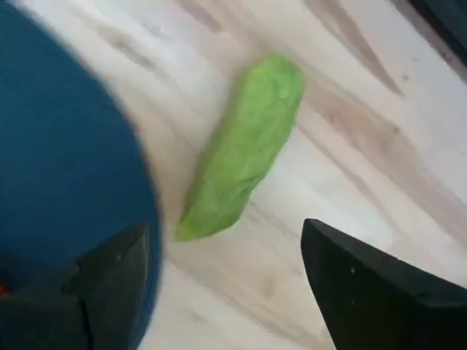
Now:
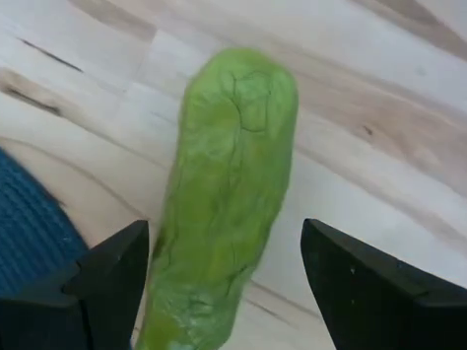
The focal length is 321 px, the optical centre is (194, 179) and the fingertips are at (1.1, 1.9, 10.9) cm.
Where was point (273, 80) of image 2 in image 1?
[294, 77]
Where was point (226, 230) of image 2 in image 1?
[254, 152]
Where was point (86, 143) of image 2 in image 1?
[161, 90]
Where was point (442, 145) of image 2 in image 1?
[368, 133]
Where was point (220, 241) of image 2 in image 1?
[250, 158]
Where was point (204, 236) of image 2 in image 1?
[243, 152]
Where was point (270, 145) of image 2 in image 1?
[285, 112]
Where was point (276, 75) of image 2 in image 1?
[296, 75]
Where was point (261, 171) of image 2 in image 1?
[277, 125]
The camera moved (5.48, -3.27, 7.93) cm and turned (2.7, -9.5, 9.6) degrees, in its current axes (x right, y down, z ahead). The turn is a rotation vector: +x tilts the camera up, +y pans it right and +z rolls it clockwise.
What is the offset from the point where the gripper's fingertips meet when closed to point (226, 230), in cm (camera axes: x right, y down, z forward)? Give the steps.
Match in image 1: (254, 152)
Lens distortion: small
With the camera's turn undone = (254, 152) rotated by (-2.7, 9.5, -9.6) degrees = (306, 152)
Parallax in x = 306 - 226 = 80 px
Pixels from centre = 306 - 194 = 112 px
Depth = (focal length · move right - pixels from centre · move ahead) / parallax = (321 · 5.48 - 112 · 7.93) / 80 = (1759.08 - 888.16) / 80 = 870.92 / 80 = 10.9 cm
Right of the camera = (x - centre x) · depth / focal length = (226 - 194) · 10.9 / 321 = 1.1 cm
Down from the camera = (y - centre y) · depth / focal length = (230 - 179) · 10.9 / 321 = 1.7 cm
From the fingertips = (right, down, depth) - fingertips = (1.1, 1.7, 10.9) - (1.1, 1.9, 10.9) = (0.0, -0.2, 0.0) cm
Would closing now pinch that exact spot? yes
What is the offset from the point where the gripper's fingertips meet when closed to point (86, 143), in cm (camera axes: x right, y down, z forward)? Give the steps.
Match in image 1: (161, 90)
Lens distortion: small
With the camera's turn undone = (161, 90) rotated by (-2.7, 9.5, -9.6) degrees = (201, 109)
Parallax in x = 201 - 86 = 115 px
Pixels from centre = 201 - 194 = 7 px
Depth = (focal length · move right - pixels from centre · move ahead) / parallax = (321 · 5.48 - 7 · 7.93) / 115 = (1759.08 - 55.51) / 115 = 1703.57 / 115 = 14.8 cm
Right of the camera = (x - centre x) · depth / focal length = (86 - 194) · 14.8 / 321 = -5.0 cm
Down from the camera = (y - centre y) · depth / focal length = (143 - 179) · 14.8 / 321 = -1.7 cm
From the fingertips = (right, down, depth) - fingertips = (-5.0, -1.7, 14.8) - (1.1, 1.9, 10.9) = (-6.1, -3.6, 3.9) cm
Would closing now pinch that exact spot? no
